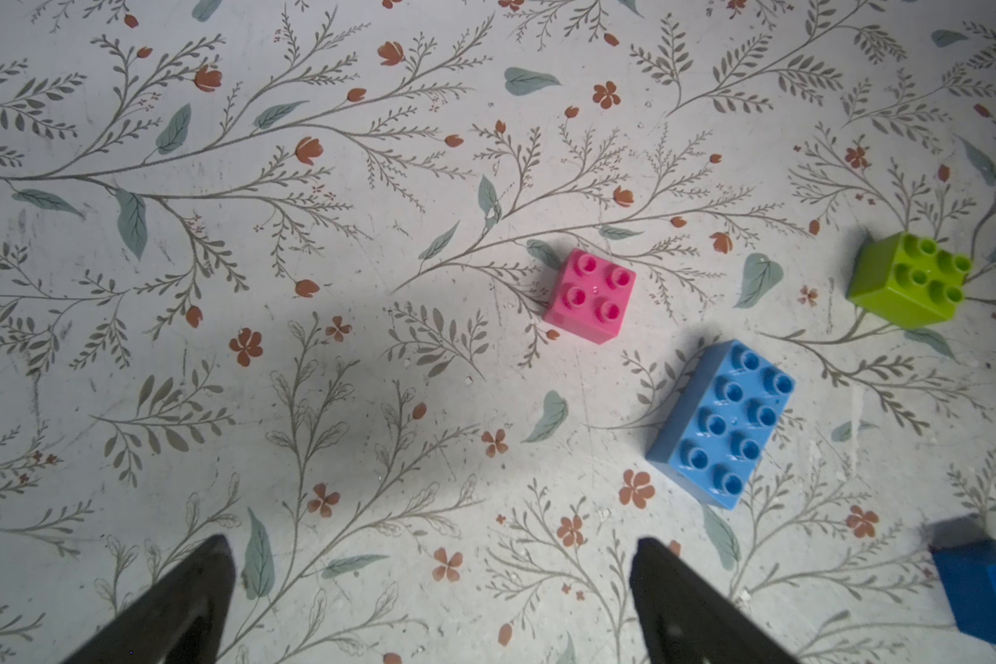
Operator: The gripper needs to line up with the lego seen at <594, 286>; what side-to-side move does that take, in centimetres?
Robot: right 7.2
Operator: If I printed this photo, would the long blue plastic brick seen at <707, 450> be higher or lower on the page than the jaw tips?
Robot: higher
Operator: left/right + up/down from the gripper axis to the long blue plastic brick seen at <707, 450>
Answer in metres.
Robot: right 0.115; down 0.030
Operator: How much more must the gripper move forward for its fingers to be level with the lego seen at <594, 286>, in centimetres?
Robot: 11.2
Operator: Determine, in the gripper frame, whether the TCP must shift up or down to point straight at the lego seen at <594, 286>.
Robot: up
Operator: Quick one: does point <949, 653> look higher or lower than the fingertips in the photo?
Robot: lower
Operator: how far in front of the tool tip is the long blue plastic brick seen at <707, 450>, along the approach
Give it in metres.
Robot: 0.068
